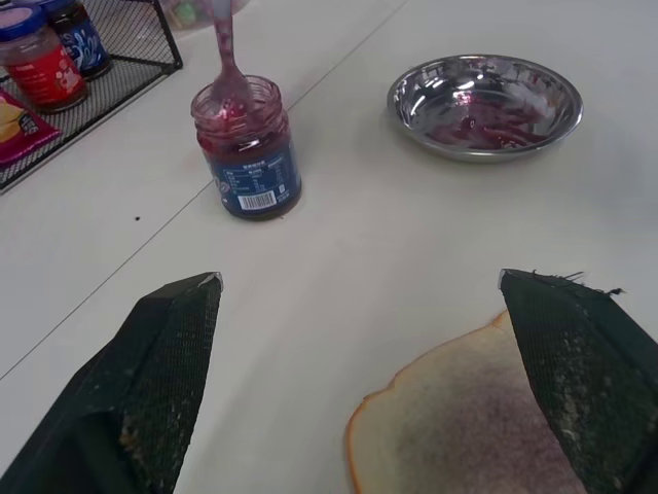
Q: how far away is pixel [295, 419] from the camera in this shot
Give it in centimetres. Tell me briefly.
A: Pixel [295, 419] appears at a camera distance of 19.1 centimetres.
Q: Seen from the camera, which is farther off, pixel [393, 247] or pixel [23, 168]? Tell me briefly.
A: Between pixel [393, 247] and pixel [23, 168], the more distant from the lens is pixel [23, 168].
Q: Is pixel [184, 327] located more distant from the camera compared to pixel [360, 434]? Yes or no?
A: no
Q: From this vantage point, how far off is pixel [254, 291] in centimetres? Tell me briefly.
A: The range from the camera to pixel [254, 291] is 24.2 centimetres.
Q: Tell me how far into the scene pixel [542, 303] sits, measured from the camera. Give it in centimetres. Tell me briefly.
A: Measured from the camera, pixel [542, 303] is 8.4 centimetres away.
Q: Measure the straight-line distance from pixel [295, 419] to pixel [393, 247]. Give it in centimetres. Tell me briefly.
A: The direct distance between pixel [295, 419] and pixel [393, 247] works out to 11.5 centimetres.
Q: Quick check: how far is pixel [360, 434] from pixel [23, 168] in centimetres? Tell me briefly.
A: A string stretched from pixel [360, 434] to pixel [23, 168] would measure 35.8 centimetres.
